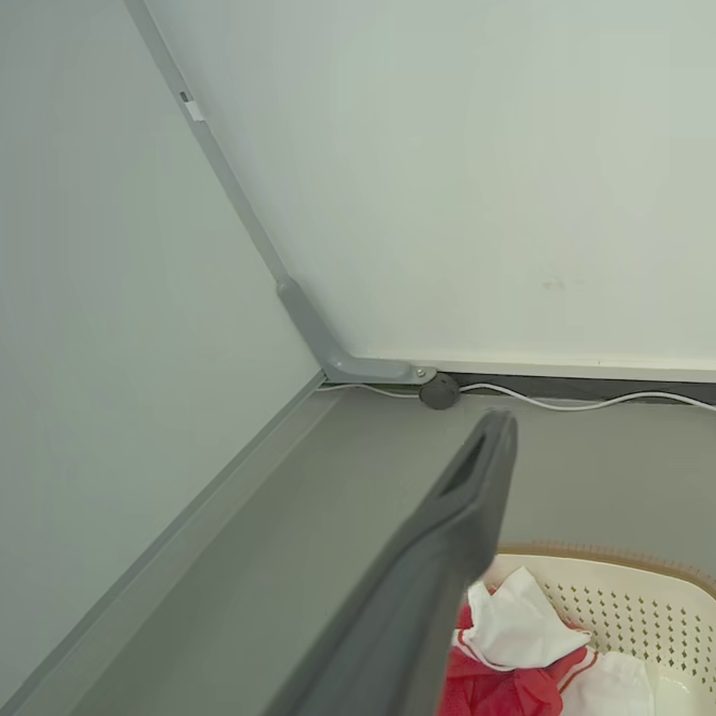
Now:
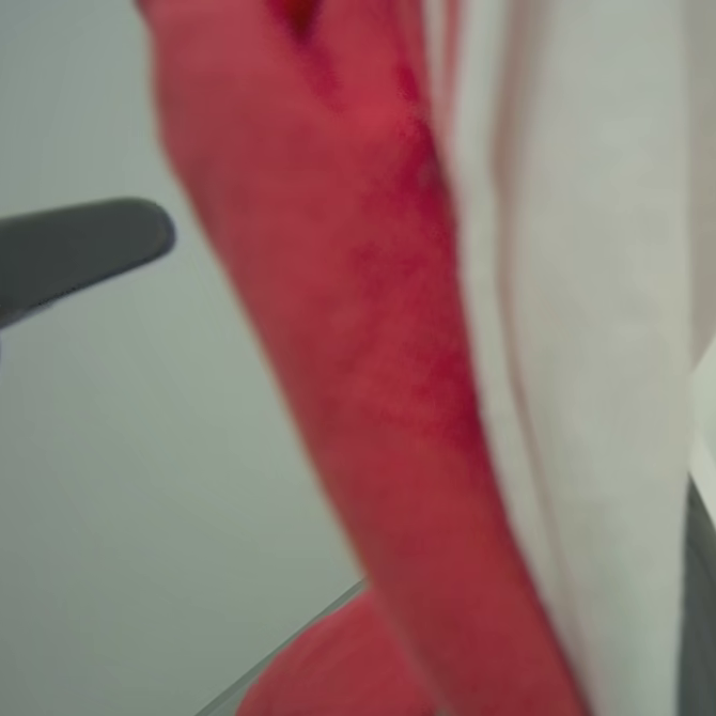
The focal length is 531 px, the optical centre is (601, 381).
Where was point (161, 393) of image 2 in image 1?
out of view
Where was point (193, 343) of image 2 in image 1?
out of view
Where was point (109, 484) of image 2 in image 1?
out of view
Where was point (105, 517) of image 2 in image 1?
out of view
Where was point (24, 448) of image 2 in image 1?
out of view
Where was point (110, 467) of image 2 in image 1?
out of view
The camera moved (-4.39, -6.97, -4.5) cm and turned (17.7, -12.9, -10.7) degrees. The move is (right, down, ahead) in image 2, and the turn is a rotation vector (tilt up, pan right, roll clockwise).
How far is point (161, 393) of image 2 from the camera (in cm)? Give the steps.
Same point in image 1: out of view, so can't triangulate
Depth by eye: about 50.1 cm
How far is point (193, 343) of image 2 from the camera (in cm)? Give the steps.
Same point in image 1: out of view, so can't triangulate
Depth by eye: about 52.0 cm
